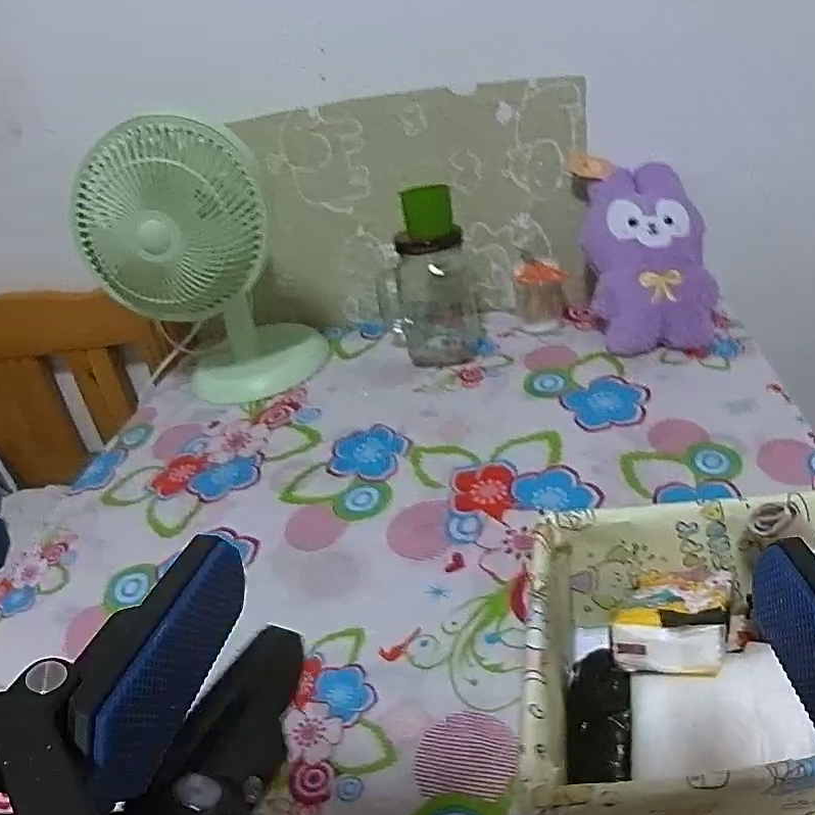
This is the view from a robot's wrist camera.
### Tapping the purple plush on its right edge sends it which way, away from the centre or toward the centre of the image?
Toward the centre

### If the photo were rotated a quarter turn counterclockwise, would the purple plush end up nearer the top or bottom?
Top

